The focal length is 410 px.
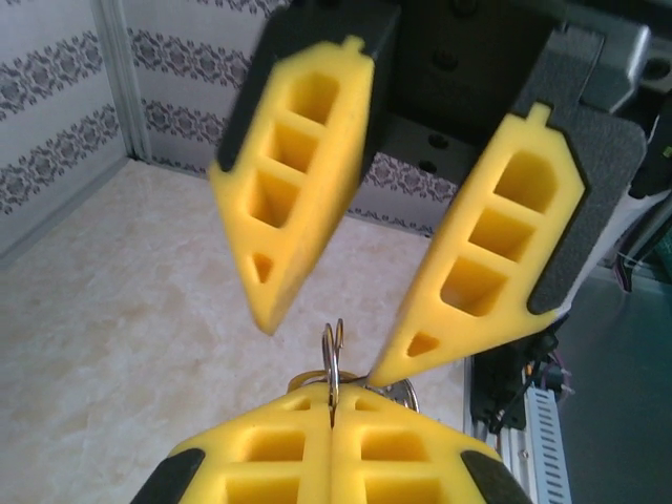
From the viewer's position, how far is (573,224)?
8.0 cm

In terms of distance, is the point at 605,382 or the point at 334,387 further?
the point at 605,382

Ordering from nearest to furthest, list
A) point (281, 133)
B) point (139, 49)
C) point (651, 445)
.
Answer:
point (281, 133) < point (651, 445) < point (139, 49)

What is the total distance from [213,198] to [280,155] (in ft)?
2.43

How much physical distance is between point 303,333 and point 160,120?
1.872 ft

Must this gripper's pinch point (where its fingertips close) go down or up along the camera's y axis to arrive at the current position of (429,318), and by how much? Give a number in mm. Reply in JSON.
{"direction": "up", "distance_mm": 21}

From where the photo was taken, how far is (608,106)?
0.08 metres

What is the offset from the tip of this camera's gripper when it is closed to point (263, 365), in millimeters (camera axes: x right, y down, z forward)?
(-90, 116, 467)

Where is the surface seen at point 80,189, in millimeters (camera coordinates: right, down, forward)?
(-473, -125, 779)

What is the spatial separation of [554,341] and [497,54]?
1.576 feet

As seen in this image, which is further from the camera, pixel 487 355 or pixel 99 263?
pixel 99 263

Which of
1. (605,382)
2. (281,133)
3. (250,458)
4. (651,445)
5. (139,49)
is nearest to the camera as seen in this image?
(250,458)

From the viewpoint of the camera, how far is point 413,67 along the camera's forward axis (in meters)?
0.11

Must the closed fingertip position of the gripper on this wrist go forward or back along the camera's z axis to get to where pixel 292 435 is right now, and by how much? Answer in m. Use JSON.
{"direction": "back", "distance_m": 0.021}

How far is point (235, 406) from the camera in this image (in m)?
0.52

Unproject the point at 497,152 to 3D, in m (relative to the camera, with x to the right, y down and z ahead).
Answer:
(0.033, -0.020, 0.082)

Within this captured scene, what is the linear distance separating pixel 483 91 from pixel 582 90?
0.099 feet

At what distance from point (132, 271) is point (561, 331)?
2.278 feet

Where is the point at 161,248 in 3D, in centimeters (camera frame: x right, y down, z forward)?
(-28.2, -1.2, 69.2)

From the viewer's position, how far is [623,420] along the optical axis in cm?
56.3

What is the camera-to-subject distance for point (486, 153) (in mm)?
83

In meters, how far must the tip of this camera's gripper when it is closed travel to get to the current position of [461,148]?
0.08

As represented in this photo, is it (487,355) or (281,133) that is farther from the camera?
(487,355)

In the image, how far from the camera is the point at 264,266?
9.3cm

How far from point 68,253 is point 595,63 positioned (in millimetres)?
748

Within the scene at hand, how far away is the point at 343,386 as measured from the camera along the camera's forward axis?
89 mm

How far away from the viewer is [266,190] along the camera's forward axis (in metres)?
0.10
